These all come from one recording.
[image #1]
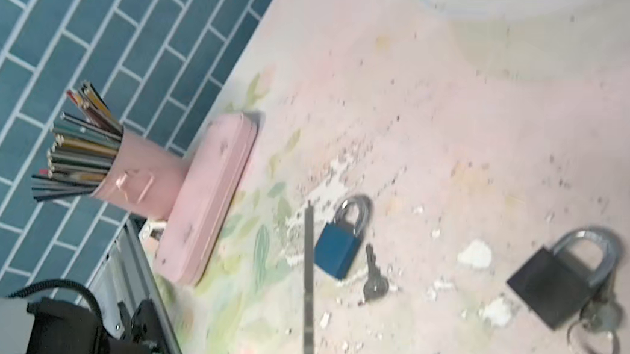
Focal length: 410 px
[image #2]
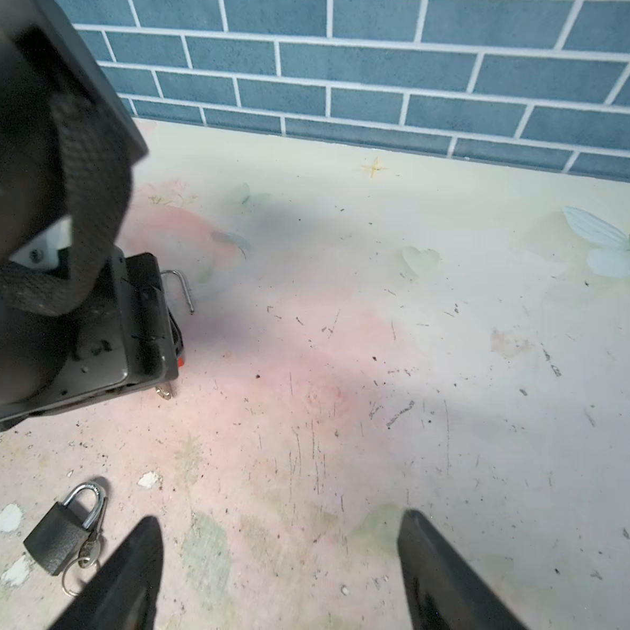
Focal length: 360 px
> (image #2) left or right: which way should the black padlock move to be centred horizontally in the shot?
Right
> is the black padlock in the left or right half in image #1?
Right
